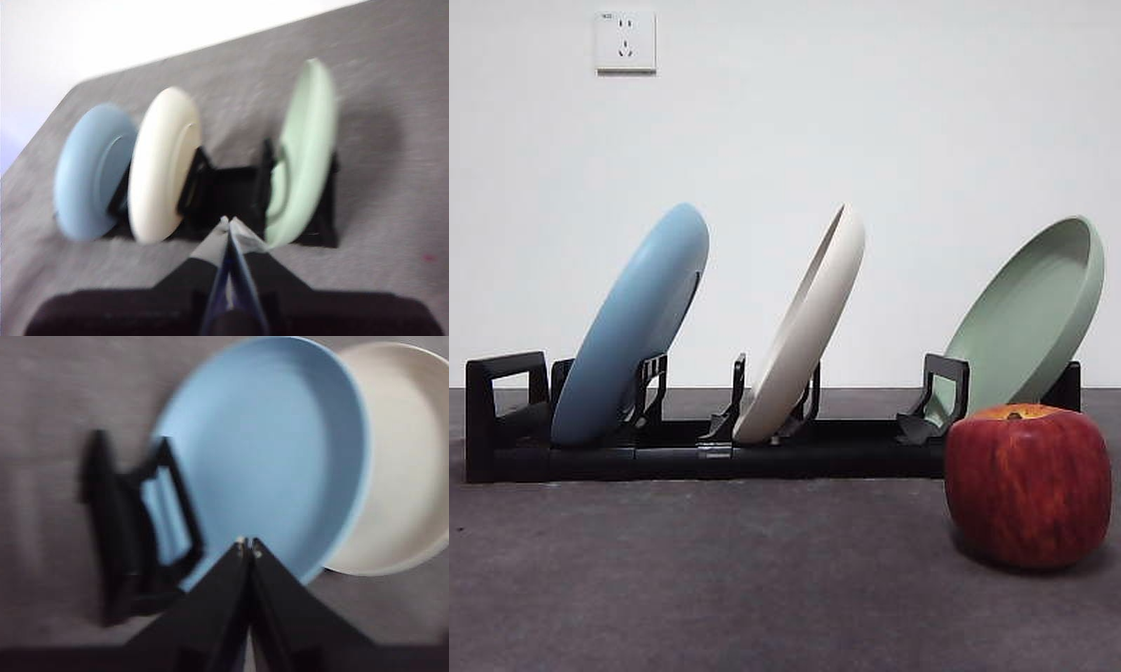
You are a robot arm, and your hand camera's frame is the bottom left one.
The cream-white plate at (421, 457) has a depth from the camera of 40.0 cm.
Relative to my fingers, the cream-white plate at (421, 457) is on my right.
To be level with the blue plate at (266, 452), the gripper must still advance 23.2 cm.
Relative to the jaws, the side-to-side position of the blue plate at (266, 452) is 1.5 cm right.
